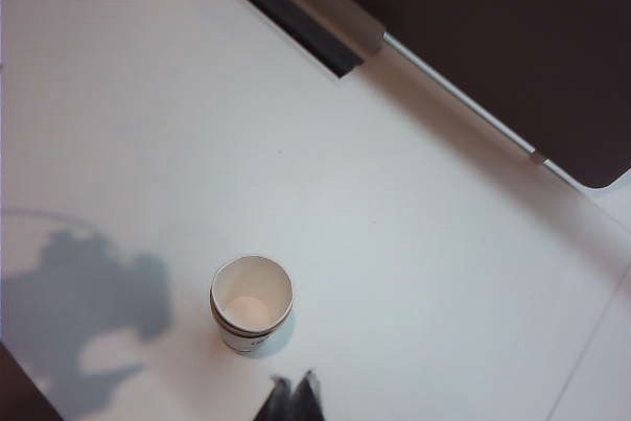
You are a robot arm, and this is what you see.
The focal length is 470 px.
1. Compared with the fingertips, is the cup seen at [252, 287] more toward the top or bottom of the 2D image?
The cup seen at [252, 287] is closer to the top edge than the fingertips.
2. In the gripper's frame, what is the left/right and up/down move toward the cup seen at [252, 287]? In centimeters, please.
In the gripper's own frame, pointing the fingers straight at the cup seen at [252, 287] calls for a shift of 9.1 cm to the left and 26.4 cm down.
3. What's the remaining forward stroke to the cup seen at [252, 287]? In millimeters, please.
The approach depth from the fingertips to the cup seen at [252, 287] is about 317 mm.
